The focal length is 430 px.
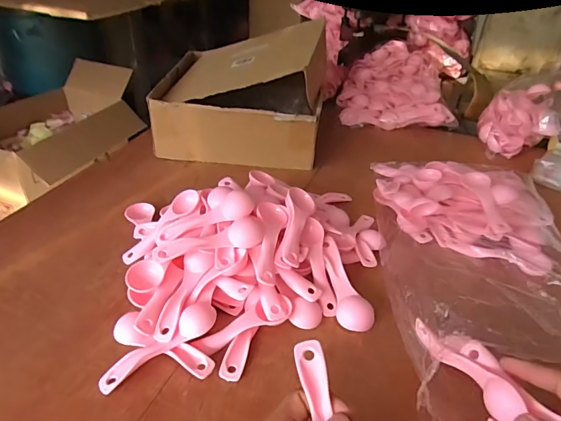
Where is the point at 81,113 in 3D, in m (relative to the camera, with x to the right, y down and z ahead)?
(-1.122, -0.549, 2.439)

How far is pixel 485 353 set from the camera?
340 mm

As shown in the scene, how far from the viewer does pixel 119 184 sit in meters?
0.632

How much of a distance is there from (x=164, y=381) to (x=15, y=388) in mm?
123

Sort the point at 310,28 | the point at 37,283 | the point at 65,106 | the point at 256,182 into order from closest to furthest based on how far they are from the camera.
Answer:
the point at 37,283
the point at 256,182
the point at 310,28
the point at 65,106

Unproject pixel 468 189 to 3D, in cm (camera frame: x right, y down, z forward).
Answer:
(24.5, -2.7, 56.3)

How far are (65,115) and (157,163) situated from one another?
2.012 meters

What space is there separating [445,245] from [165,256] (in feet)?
1.111

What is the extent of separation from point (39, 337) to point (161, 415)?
6.13 inches

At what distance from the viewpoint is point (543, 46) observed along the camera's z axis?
96.2 centimetres

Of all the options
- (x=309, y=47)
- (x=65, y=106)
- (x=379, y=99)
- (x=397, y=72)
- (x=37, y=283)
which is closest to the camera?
(x=37, y=283)

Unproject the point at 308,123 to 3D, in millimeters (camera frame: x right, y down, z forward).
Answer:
(41, -129, 642)

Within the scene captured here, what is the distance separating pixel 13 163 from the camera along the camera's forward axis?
169.5 cm

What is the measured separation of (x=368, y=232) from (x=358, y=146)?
1.087ft

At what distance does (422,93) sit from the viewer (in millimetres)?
870

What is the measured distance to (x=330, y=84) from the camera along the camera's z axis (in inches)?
37.60

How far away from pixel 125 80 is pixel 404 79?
1.977 m

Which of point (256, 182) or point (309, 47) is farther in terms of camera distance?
point (309, 47)

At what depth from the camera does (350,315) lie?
42.4 centimetres

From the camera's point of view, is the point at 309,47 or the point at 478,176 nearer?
the point at 478,176

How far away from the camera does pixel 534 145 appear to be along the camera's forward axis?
772 mm

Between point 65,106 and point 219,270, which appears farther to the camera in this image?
point 65,106

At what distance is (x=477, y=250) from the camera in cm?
52.6
